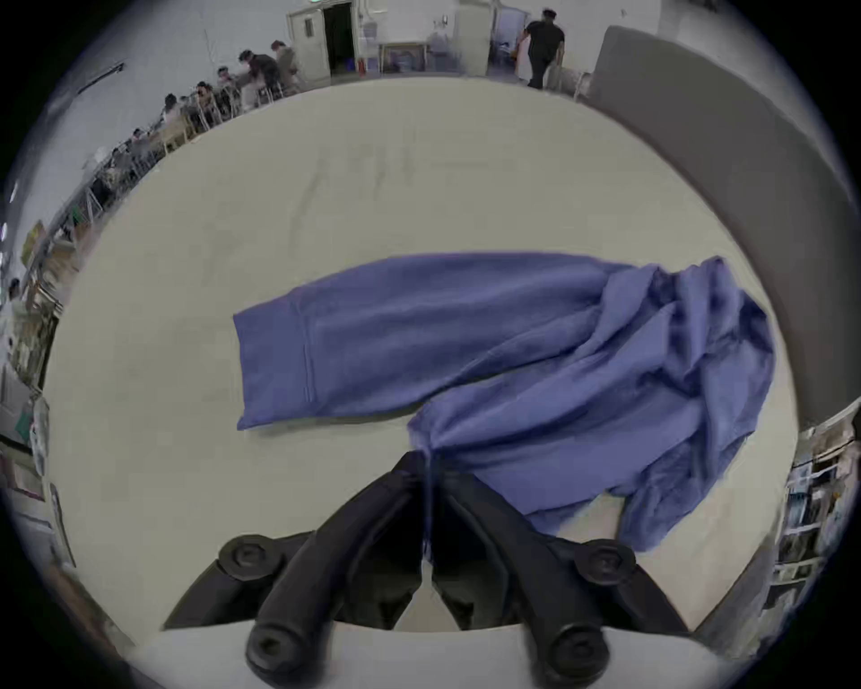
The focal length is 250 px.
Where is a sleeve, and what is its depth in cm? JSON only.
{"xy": [372, 338], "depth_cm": 16.0}
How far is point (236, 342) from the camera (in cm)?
15.2
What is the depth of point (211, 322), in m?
0.157
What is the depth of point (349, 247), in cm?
18.6
